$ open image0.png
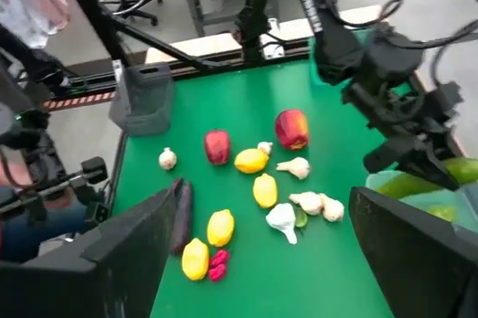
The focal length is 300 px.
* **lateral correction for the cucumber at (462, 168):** Right
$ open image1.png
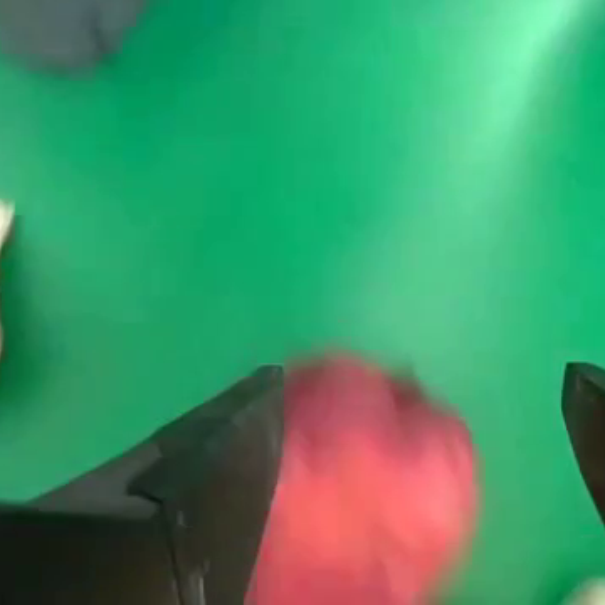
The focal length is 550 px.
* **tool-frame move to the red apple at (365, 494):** Left: 1.0 centimeters, down: 2.5 centimeters, forward: 0.1 centimeters
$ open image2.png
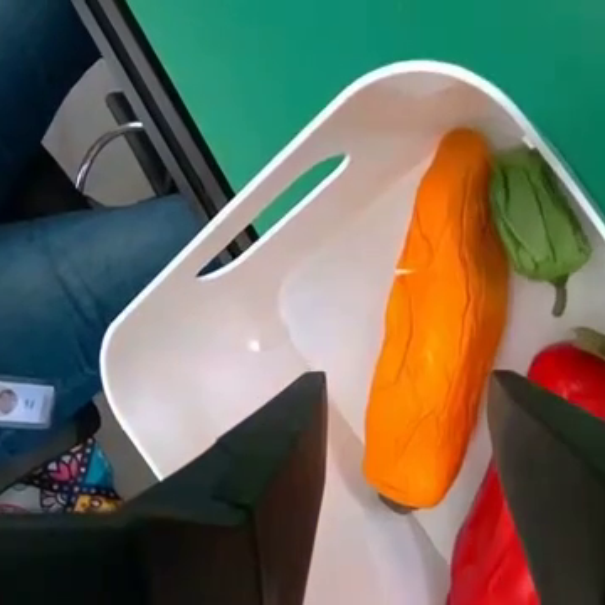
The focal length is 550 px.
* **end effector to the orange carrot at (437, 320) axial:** 6.0 centimeters
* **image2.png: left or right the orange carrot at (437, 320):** Right
